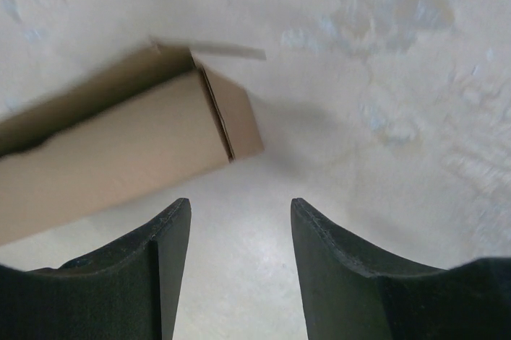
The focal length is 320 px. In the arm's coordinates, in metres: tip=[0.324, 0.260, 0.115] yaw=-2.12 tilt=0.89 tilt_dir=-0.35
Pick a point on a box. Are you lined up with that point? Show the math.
Box: pixel (152, 123)
Spot straight below the gripper: (271, 187)
Error right in the picture: about -0.047 m
Error up in the picture: about 0.040 m
Picture right, in the arm's axes = (cos(yaw), sin(yaw)) = (cos(-2.12), sin(-2.12)) = (-0.522, -0.853)
Picture up, in the arm's axes = (-sin(yaw), cos(yaw)) = (0.853, -0.522)
Move = error right * picture right + error up * picture up = -0.047 * (-0.522, -0.853) + 0.040 * (0.853, -0.522) = (0.059, 0.019) m
New position = tip + move = (0.324, 0.260) + (0.059, 0.019) = (0.383, 0.279) m
Length of the move = sqrt(0.059^2 + 0.019^2) = 0.062 m
Lined up (within 0.02 m)? 0.062 >= 0.02, so no
